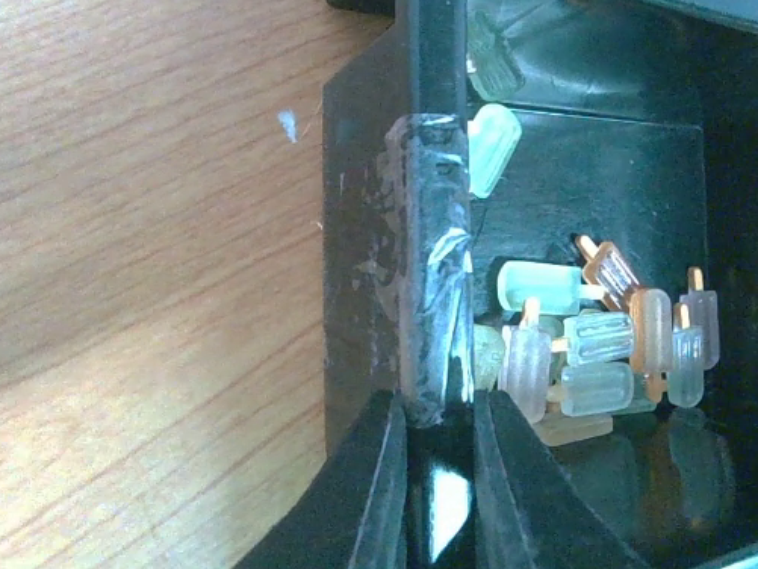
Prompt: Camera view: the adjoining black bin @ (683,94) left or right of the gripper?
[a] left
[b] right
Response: b

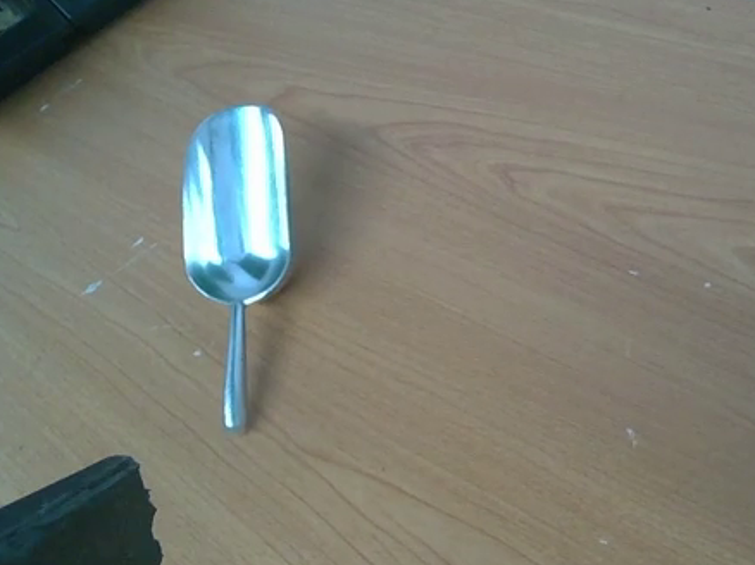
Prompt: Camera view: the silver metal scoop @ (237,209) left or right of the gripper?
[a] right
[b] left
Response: b

